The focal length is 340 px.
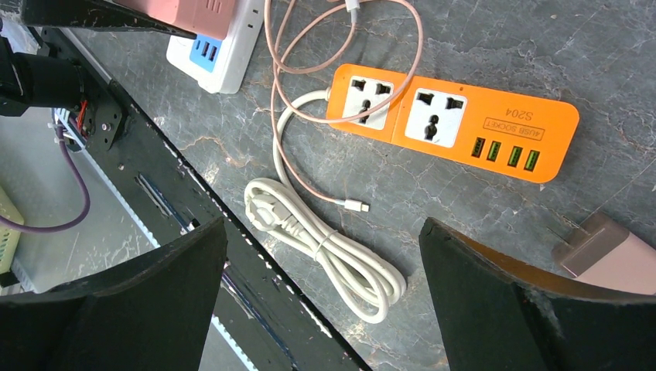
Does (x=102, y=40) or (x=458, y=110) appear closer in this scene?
(x=458, y=110)

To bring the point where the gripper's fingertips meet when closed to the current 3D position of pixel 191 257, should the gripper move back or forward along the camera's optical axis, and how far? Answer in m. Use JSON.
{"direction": "back", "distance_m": 0.041}

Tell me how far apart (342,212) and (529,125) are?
0.524ft

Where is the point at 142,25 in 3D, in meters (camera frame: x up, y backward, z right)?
(0.110, -0.226, -0.125)

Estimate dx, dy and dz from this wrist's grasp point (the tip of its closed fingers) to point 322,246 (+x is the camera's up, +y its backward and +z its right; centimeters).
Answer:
(-3.5, -14.1, -0.1)

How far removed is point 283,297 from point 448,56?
0.887 feet

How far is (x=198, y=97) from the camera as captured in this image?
1.179ft

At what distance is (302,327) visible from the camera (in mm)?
342

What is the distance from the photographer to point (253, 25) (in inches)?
11.76

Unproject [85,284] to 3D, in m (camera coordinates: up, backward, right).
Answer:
(-0.023, -0.076, -0.055)

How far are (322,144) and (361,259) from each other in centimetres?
10.5

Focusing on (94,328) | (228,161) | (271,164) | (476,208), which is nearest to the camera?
(94,328)

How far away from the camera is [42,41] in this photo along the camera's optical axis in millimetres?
470

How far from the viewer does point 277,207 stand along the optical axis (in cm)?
29.5

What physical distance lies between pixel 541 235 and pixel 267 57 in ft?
0.881

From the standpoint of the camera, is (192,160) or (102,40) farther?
(102,40)

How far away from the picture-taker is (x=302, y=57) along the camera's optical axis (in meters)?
0.295

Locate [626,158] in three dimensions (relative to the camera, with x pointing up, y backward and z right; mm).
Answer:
(17, -204, 185)

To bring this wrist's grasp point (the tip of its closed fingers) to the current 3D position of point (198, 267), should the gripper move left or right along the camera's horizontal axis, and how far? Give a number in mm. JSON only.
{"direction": "left", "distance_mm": 42}

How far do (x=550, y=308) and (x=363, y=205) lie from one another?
8.82 inches

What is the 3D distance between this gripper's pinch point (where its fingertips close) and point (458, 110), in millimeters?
127

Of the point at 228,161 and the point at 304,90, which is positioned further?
the point at 228,161

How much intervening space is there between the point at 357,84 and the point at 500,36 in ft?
0.332

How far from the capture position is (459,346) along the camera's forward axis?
105 millimetres

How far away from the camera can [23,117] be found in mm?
539

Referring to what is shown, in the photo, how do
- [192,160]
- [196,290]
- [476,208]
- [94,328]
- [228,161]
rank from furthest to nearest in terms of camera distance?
[192,160] → [228,161] → [476,208] → [196,290] → [94,328]

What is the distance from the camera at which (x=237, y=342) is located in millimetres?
387
